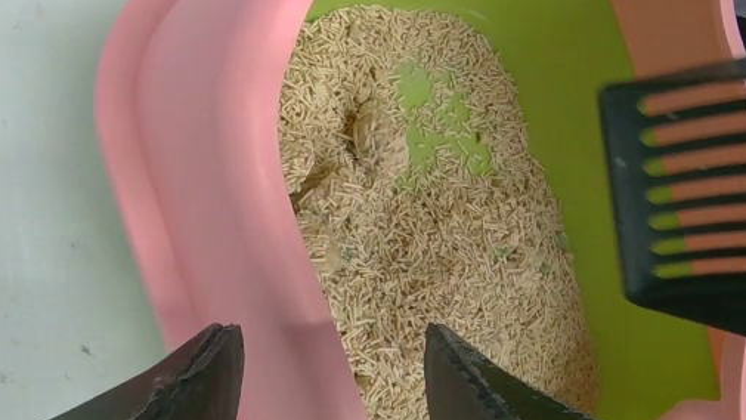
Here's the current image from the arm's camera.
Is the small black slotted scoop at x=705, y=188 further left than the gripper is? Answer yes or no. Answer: no
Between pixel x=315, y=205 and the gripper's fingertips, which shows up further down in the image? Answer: the gripper's fingertips
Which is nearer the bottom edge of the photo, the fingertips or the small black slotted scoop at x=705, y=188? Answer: the fingertips
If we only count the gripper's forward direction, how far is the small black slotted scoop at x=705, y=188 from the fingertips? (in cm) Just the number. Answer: 6.4
